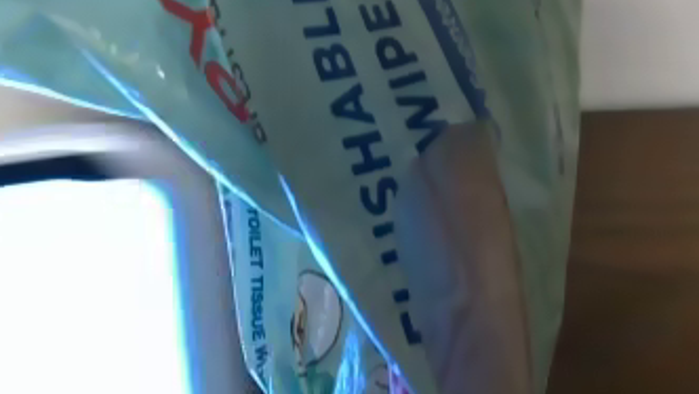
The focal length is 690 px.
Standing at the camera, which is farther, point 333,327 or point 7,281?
point 7,281

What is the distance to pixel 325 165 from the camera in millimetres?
71

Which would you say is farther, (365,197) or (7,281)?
(7,281)

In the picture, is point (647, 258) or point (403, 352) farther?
point (647, 258)

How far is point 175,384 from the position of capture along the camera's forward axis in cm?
14.1

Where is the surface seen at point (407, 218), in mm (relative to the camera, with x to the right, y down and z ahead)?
(6, 2, 71)

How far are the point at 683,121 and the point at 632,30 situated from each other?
39mm

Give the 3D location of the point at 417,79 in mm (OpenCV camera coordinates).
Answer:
(8, -13, 73)

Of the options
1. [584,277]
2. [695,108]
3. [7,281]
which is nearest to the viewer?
[7,281]

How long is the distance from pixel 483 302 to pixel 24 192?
0.371 feet

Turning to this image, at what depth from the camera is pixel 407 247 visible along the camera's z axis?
0.232 ft

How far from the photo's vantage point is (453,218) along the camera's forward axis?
0.07 meters

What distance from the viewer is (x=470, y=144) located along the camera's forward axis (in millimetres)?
73

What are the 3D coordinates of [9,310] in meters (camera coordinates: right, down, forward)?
(-0.068, 0.023, 0.142)

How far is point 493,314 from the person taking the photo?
0.232 ft

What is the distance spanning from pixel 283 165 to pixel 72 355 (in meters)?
0.09

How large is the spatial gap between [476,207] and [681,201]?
0.621 ft

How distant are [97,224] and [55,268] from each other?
0.039 feet

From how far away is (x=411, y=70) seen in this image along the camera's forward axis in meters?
0.07

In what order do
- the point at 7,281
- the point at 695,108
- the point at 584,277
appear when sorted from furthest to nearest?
the point at 695,108
the point at 584,277
the point at 7,281

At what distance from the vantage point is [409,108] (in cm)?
7.3

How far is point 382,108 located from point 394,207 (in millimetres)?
11

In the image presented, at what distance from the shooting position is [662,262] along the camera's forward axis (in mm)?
222
